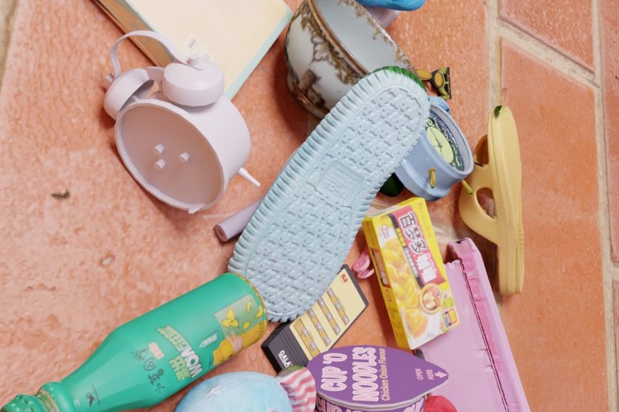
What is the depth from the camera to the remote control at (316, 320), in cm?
71.8
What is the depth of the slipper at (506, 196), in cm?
90.5
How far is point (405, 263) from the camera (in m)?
0.764
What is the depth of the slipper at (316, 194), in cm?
66.0
